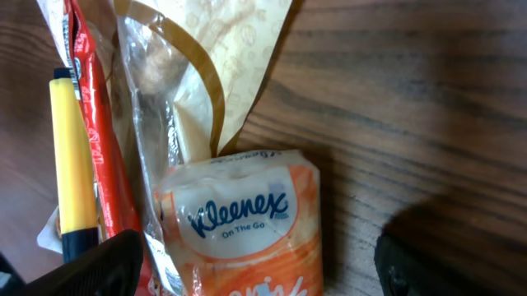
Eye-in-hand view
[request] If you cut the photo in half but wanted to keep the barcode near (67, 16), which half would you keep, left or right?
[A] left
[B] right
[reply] [A]
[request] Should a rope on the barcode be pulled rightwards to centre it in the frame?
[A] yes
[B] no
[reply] [A]
